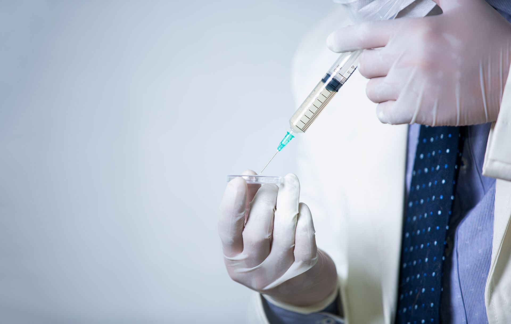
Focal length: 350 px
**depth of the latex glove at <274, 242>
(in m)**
0.296m from the camera.

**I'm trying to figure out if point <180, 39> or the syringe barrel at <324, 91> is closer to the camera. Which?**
The syringe barrel at <324, 91>, by the look of it.

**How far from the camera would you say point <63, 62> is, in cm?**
I'd say 40.9cm.

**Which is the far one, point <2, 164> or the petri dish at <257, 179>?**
Point <2, 164> lies farther out.

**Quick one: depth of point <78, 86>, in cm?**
Somewhere near 41.8cm.

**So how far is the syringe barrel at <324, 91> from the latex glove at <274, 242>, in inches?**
About 5.7in, straight-line.

